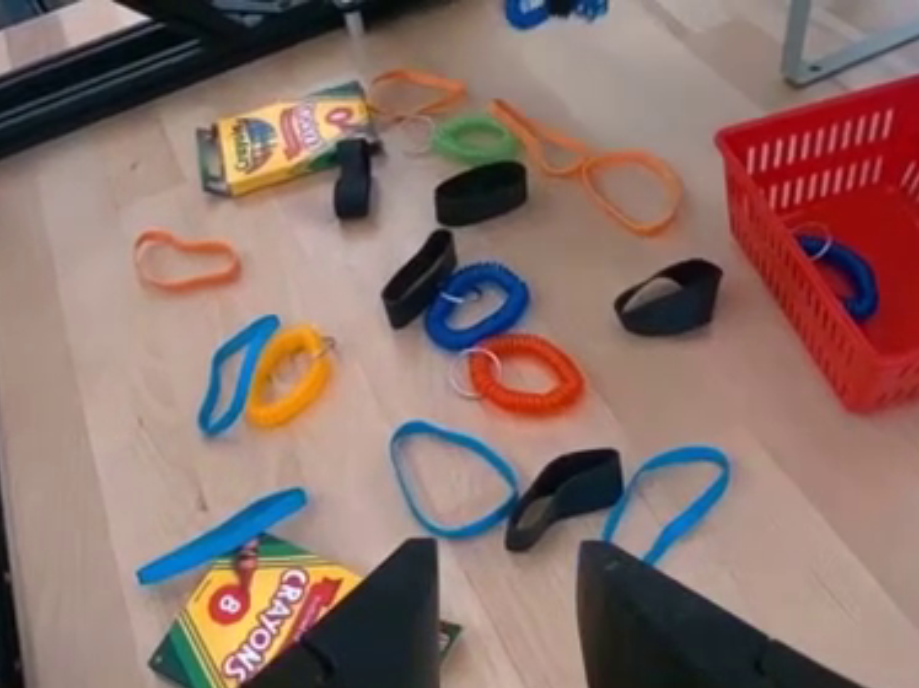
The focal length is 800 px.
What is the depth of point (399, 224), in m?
0.461
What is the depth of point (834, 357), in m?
0.339
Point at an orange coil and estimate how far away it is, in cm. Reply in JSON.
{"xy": [500, 347], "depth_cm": 39.5}
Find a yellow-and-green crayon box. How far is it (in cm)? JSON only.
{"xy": [264, 146], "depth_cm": 50.7}
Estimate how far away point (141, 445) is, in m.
0.400
